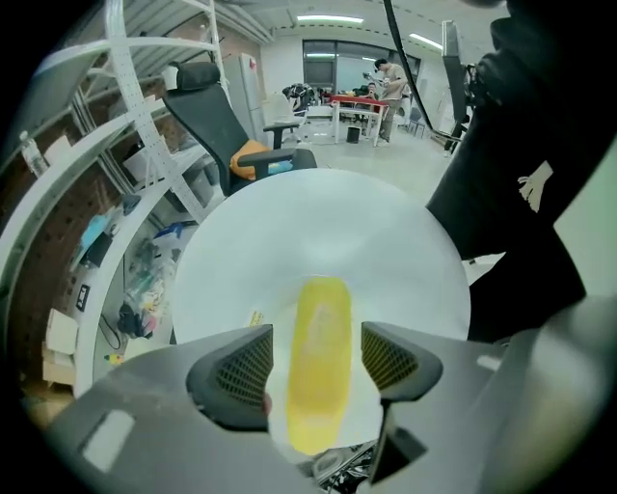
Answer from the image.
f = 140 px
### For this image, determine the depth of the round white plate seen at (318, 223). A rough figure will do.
approximately 11in

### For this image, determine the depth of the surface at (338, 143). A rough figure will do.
approximately 80in

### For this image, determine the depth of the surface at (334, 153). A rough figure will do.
approximately 71in

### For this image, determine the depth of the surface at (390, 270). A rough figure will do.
approximately 9in

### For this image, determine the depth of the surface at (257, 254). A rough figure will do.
approximately 10in

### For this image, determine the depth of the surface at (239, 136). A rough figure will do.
approximately 27in

